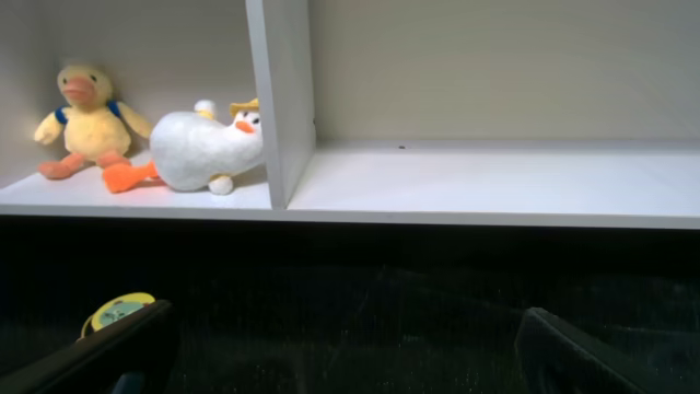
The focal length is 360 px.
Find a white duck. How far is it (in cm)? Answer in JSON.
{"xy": [205, 151], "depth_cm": 33.4}
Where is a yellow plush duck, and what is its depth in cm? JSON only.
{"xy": [93, 116], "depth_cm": 40.1}
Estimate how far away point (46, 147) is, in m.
0.42
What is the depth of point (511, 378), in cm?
26.3
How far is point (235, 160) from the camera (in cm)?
34.1
